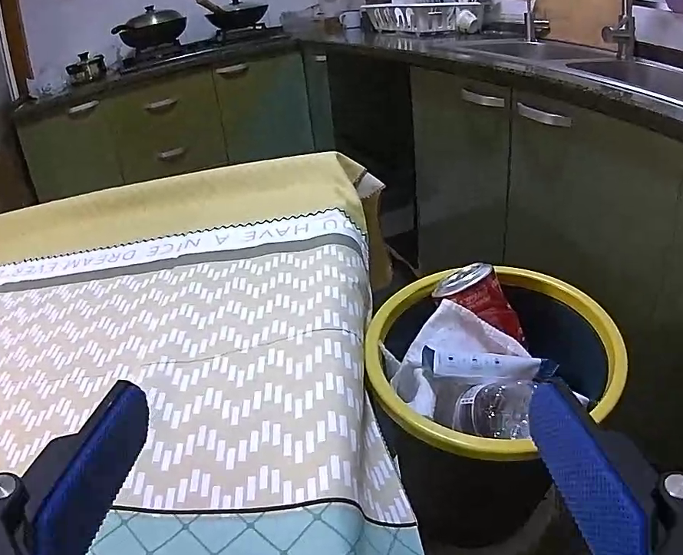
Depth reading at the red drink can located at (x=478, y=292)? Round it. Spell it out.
forty-two centimetres
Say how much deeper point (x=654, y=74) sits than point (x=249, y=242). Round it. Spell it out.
twenty-nine centimetres
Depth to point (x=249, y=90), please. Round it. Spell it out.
one hundred eighty-five centimetres
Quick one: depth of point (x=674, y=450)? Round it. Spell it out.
sixty-eight centimetres
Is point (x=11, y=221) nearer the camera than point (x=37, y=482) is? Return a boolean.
false
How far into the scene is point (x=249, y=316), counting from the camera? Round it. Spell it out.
thirty-eight centimetres
